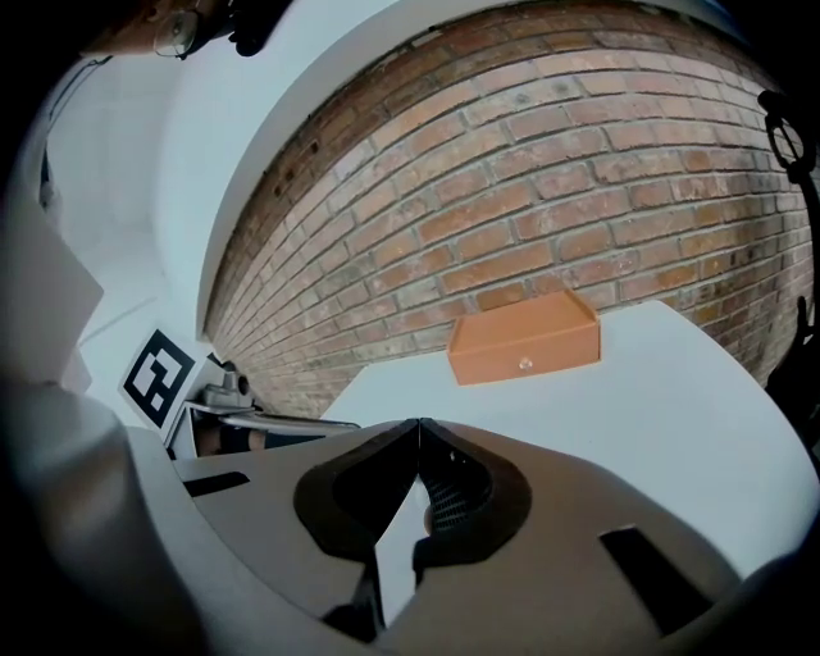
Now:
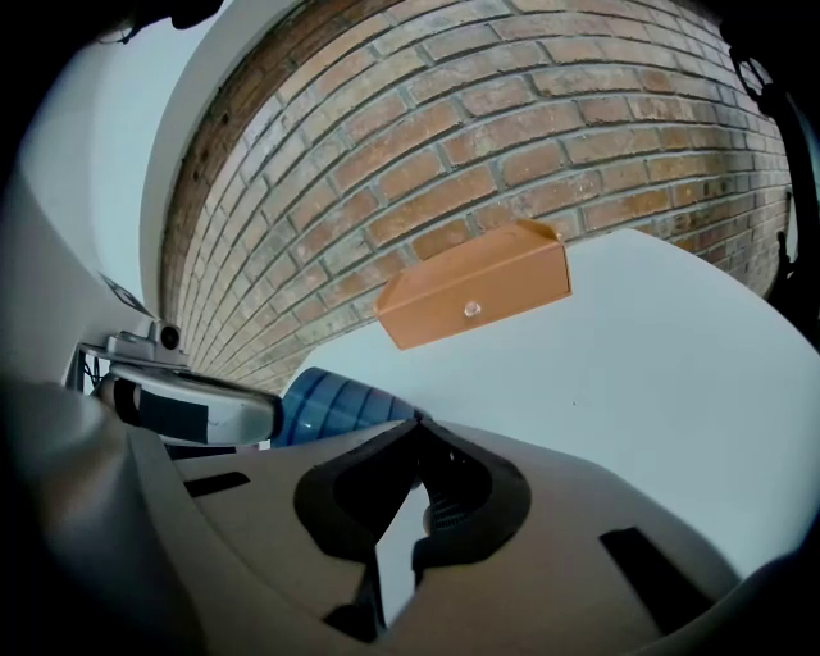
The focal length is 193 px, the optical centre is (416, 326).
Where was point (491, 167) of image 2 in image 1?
[550, 243]
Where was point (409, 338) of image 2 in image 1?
[470, 377]
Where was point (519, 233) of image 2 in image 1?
[566, 304]
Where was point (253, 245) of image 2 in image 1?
[329, 268]
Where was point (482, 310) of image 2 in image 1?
[533, 365]
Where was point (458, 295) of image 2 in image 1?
[515, 352]
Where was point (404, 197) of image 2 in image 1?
[476, 259]
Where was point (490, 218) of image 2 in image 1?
[543, 285]
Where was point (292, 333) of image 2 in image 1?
[349, 348]
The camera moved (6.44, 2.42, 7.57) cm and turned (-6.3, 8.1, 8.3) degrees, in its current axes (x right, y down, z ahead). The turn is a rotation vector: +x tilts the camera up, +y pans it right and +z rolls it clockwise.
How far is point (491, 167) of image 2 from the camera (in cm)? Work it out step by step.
In image 1: (550, 243)
Lens distortion: too large to triangulate
Depth by eye ≈ 23.4 cm
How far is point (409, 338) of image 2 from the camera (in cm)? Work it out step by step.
In image 1: (470, 377)
Lens distortion: small
Without the rotation = (470, 377) rotated by (6.3, -8.1, -8.3) degrees = (446, 348)
Shift in x = 446 - 409 = 37 px
Pixels from centre = 446 - 416 = 30 px
Depth = (focal length · move right - pixels from centre · move ahead) / shift = (193 · 6.44 - 30 · 7.57) / 37 = (1242.92 - 227.1) / 37 = 1015.82 / 37 = 27.5 cm
